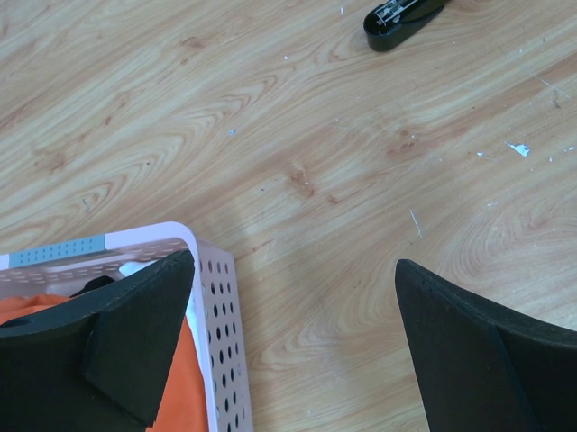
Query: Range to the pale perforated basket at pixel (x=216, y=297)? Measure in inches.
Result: 9.4 in
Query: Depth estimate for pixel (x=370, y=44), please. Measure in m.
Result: 0.291 m
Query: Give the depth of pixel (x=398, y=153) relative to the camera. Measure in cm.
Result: 28.0 cm
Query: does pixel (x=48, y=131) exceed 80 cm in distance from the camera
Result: nope
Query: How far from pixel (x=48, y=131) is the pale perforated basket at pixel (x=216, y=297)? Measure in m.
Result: 0.282 m
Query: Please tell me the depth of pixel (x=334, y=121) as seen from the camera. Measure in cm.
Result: 29.6 cm
